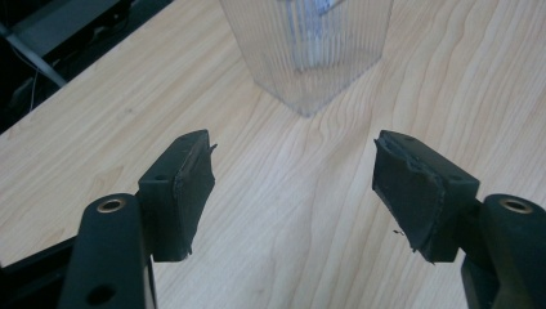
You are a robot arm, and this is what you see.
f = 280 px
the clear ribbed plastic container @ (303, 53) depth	7.4 inches.
